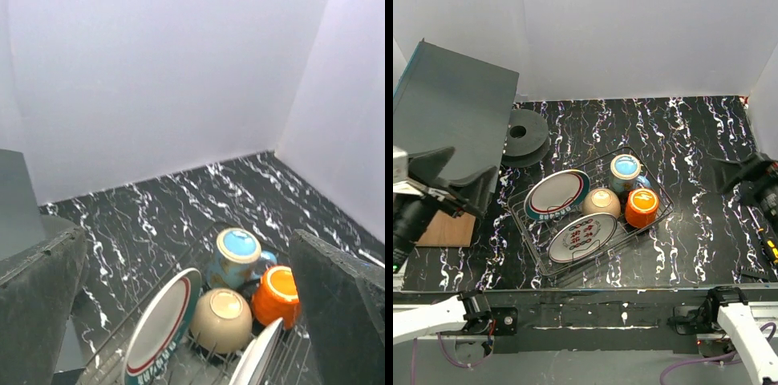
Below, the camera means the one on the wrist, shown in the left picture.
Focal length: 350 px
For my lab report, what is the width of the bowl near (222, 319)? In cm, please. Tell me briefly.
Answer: Roughly 10 cm.
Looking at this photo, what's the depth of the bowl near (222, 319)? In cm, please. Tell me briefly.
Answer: Somewhere near 58 cm.
